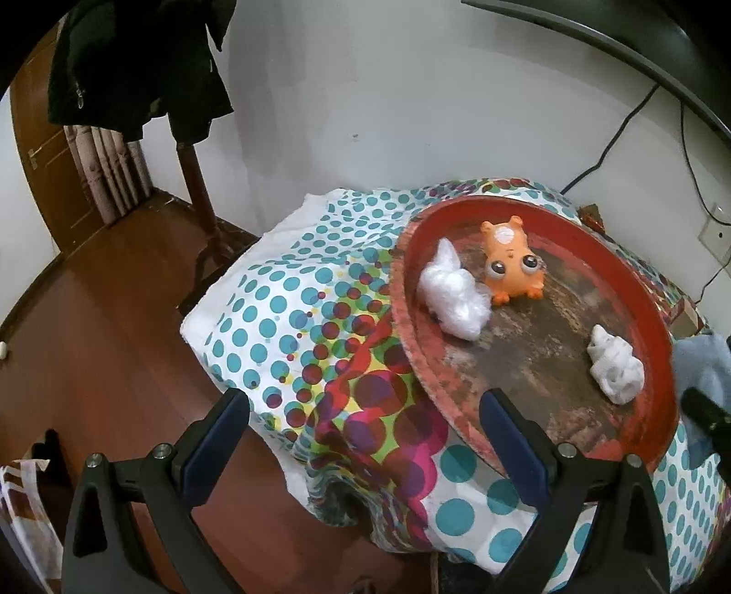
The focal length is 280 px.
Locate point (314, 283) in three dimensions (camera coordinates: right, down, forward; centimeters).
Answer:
(-6.7, -3.7, 37.6)

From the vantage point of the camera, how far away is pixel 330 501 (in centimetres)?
38.1

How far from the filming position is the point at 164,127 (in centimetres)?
106.1

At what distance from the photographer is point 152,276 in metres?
1.136

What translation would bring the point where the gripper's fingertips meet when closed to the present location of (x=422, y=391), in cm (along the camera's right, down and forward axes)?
(4.0, 2.1, 5.4)

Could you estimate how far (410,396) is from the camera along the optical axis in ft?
0.592

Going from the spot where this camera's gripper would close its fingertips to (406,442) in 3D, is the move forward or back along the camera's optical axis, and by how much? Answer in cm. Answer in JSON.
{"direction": "forward", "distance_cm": 3.0}

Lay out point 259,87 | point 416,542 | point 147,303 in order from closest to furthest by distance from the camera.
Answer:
point 416,542, point 259,87, point 147,303

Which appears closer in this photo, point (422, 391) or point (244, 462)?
point (422, 391)

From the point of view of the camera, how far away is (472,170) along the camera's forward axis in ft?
1.519

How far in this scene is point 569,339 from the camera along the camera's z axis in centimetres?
21.2

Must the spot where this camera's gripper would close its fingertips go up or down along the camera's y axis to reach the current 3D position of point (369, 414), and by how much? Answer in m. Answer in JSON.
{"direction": "down", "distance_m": 0.032}

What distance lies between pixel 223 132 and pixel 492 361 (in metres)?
1.108

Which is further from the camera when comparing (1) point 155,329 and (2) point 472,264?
(1) point 155,329

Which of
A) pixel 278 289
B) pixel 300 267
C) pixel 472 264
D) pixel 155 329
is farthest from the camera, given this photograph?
pixel 155 329

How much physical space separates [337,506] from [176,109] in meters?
0.928

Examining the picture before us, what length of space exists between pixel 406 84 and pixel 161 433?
1173 mm

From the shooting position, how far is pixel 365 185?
0.639 metres

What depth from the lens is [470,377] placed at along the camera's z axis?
188 mm

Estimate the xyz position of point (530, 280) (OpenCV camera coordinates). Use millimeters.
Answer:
(142, -26, 210)

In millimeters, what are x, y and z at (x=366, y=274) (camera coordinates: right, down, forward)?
(3, -50, 394)

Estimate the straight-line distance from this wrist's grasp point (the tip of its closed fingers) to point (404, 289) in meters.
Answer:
0.080

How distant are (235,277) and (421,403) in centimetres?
37.8

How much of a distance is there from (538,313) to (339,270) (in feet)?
0.856

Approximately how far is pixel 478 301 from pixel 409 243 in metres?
0.072

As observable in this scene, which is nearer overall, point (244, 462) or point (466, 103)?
point (466, 103)

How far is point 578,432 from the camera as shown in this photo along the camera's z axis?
15.5 centimetres
